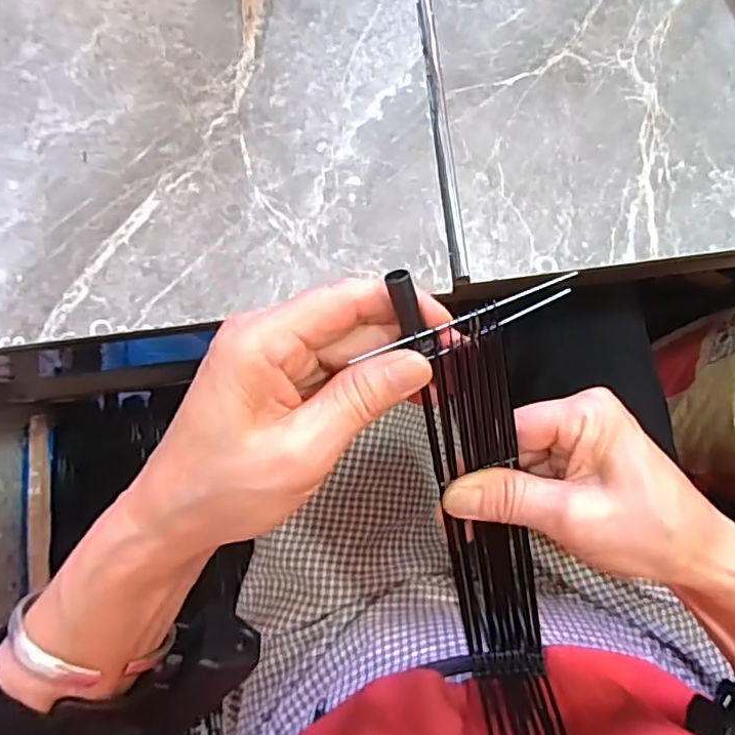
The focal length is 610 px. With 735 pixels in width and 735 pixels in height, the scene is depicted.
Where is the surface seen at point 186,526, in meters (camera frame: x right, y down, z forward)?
(-0.060, 0.054, 0.230)

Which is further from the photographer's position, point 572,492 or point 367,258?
point 367,258

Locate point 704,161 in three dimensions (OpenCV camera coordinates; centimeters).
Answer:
(19.3, -11.8, 31.1)

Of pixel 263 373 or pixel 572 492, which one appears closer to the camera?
pixel 263 373

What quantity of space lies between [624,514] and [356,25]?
0.986 feet

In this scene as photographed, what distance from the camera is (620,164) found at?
318mm

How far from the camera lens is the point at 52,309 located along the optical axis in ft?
1.170

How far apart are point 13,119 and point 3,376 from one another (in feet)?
2.415

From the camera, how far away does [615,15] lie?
322 millimetres

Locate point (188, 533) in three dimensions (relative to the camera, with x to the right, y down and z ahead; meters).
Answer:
(-0.060, 0.057, 0.231)

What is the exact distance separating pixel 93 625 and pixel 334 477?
24.8cm

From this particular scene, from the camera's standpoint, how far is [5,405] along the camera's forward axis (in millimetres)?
1006

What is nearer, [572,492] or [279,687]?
[572,492]

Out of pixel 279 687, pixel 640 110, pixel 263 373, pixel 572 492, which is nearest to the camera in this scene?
pixel 263 373

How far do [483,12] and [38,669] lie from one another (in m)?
0.375

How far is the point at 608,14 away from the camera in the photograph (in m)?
0.322

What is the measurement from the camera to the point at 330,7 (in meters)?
0.345

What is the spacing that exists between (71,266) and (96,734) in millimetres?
226

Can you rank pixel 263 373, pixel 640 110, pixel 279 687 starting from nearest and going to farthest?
pixel 263 373, pixel 640 110, pixel 279 687

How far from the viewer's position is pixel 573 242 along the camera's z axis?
320mm

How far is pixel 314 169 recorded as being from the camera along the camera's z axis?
0.342 meters

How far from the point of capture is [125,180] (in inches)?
13.96

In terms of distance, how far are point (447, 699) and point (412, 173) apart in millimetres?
283
